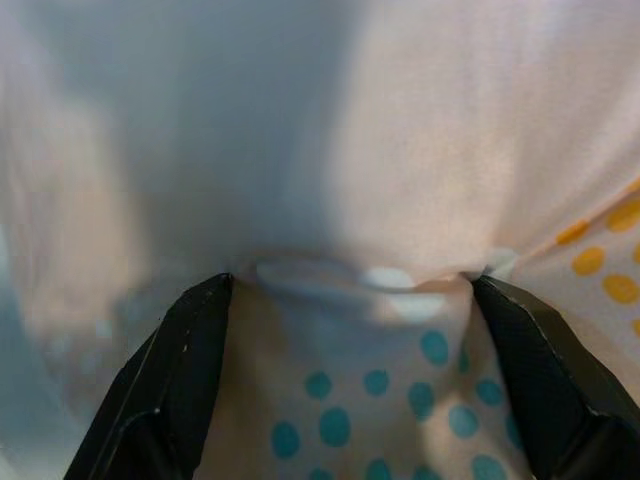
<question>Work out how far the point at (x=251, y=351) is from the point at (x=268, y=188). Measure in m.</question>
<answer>0.040 metres</answer>
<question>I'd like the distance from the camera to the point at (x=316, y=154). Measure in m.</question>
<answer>0.084 metres</answer>
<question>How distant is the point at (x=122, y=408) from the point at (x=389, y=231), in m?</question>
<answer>0.061 metres</answer>
